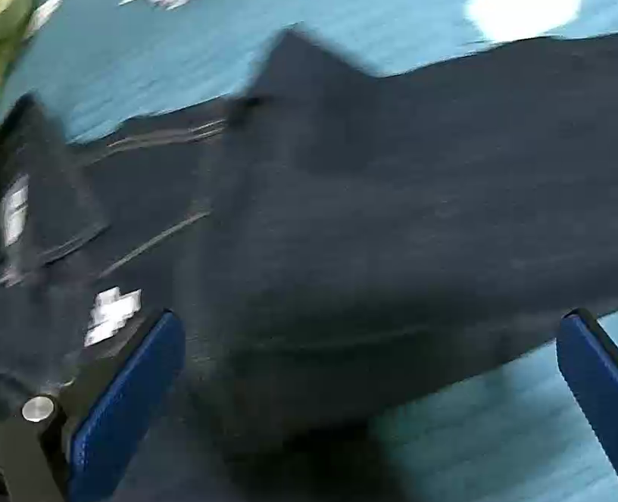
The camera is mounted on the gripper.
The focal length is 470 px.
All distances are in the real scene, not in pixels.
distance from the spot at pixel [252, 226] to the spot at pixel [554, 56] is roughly 0.184m
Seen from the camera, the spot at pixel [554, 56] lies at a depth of 0.211m.
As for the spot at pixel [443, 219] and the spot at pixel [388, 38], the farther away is the spot at pixel [388, 38].
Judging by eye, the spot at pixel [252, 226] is 0.207m from the camera.
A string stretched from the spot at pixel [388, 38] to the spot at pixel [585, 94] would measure 0.128m.
